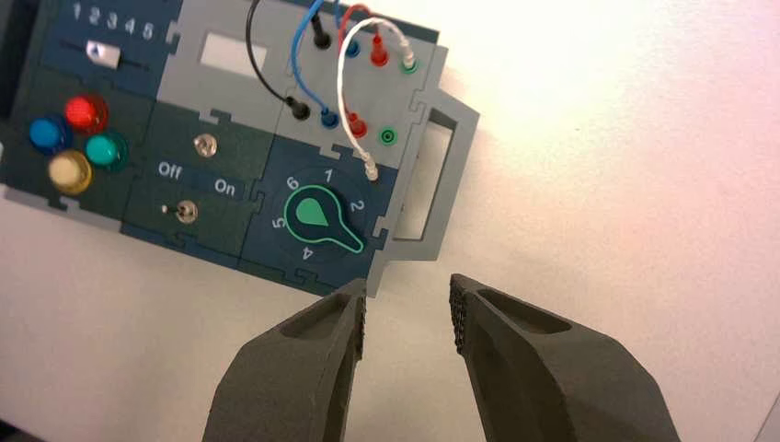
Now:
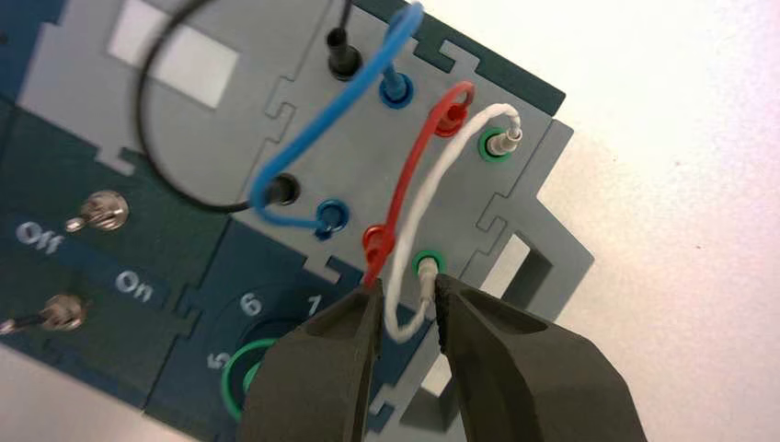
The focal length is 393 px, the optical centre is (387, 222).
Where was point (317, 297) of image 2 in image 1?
[330, 170]
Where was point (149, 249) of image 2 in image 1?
[231, 163]
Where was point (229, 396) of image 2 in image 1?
[289, 224]
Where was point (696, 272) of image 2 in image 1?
[582, 145]
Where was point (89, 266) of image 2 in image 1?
[198, 181]
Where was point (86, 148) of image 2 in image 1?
[191, 114]
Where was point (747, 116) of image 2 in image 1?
[577, 42]
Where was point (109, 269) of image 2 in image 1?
[209, 180]
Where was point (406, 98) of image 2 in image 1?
[356, 50]
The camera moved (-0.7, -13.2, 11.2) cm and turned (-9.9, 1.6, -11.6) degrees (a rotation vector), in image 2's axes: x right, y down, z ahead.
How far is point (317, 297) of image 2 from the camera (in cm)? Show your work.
Same point in image 1: (330, 170)
Lens distortion: small
With the camera's turn undone = (330, 170) rotated by (9.9, -1.6, 11.6) degrees = (335, 86)
Parallax in y = 86 - 297 = -211 px
Pixels from centre = 86 - 222 = -136 px
Depth = (focal length · move down - pixels from centre · move ahead) / parallax = (393 · (-13.2) - (-136) · 11.2) / (-211) = (-5187.6 - (-1523.2)) / (-211) = -3664.4 / (-211) = 17.4 cm
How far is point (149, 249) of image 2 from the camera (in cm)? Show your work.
Same point in image 1: (231, 163)
Lens distortion: small
With the camera's turn undone = (231, 163) rotated by (9.9, -1.6, 11.6) degrees = (233, 56)
Parallax in y = 56 - 249 = -193 px
Pixels from centre = 56 - 222 = -166 px
Depth = (focal length · move down - pixels from centre · move ahead) / parallax = (393 · (-13.2) - (-166) · 11.2) / (-193) = (-5187.6 - (-1859.2)) / (-193) = -3328.4 / (-193) = 17.2 cm
